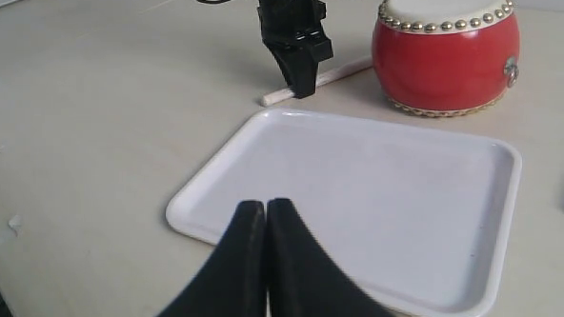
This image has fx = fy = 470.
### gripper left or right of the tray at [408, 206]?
left

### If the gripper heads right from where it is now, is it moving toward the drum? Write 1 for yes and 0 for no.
1

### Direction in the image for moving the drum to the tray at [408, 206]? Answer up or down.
down

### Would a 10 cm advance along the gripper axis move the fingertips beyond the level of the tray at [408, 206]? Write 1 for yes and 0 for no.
0

